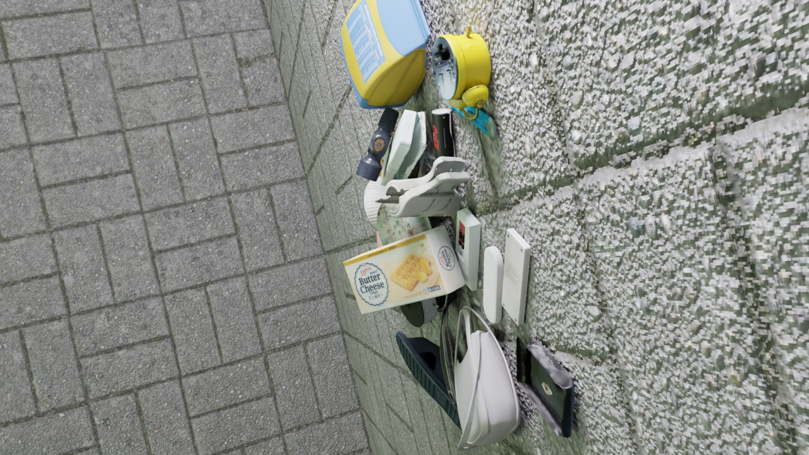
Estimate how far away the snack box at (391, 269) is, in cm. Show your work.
Opposite edges: (353, 291), (455, 256)
Physical size across the view ≈ 18.6 cm
Apparent size = √((455 - 353)² + (291 - 256)²) = 108 px
Focal length ≈ 580 px
Depth = focal length · physical size / apparent size = 580 · 18.6 / 108 = 99.9 cm
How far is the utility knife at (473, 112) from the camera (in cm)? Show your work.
Opposite edges: (450, 100), (497, 134)
Physical size across the view ≈ 8.3 cm
Apparent size = √((497 - 450)² + (134 - 100)²) = 58 px
Depth = focal length · physical size / apparent size = 580 · 8.3 / 58 = 83.0 cm
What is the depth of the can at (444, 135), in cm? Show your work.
Opposite edges: (440, 108), (444, 156)
Physical size across the view ≈ 7.6 cm
Apparent size = √((444 - 440)² + (156 - 108)²) = 48 px
Depth = focal length · physical size / apparent size = 580 · 7.6 / 48 = 91.8 cm
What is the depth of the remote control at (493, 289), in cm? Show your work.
Opposite edges: (494, 245), (491, 323)
Physical size across the view ≈ 11.9 cm
Apparent size = √((494 - 491)² + (323 - 245)²) = 78 px
Depth = focal length · physical size / apparent size = 580 · 11.9 / 78 = 88.5 cm
